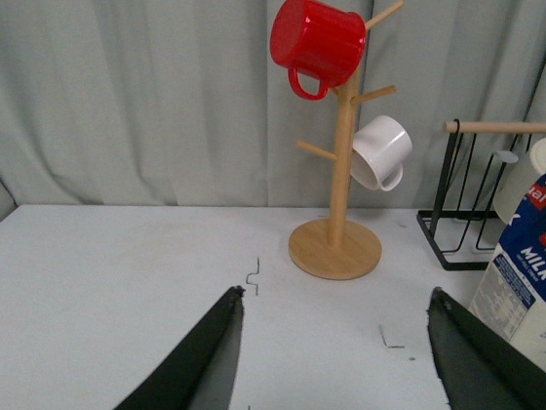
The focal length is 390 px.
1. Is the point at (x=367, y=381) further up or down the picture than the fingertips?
down
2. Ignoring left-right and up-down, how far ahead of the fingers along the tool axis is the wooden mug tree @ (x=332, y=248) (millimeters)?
345 mm
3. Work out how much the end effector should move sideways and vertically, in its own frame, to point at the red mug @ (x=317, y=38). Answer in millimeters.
14 mm to the right, then 27 mm up
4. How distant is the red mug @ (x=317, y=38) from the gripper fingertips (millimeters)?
296 mm
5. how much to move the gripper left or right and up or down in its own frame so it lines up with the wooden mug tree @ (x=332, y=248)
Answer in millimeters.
46 mm to the right, then 237 mm down
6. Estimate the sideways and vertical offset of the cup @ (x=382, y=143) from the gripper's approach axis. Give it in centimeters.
10 cm to the right, then 9 cm down
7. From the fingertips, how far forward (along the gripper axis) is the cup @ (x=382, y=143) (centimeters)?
36 cm
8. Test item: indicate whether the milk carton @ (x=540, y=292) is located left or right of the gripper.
right
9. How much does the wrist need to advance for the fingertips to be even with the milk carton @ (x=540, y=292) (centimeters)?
16 cm
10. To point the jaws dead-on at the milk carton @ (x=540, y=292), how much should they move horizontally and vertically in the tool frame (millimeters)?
191 mm to the right, then 144 mm down
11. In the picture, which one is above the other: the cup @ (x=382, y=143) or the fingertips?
the cup @ (x=382, y=143)
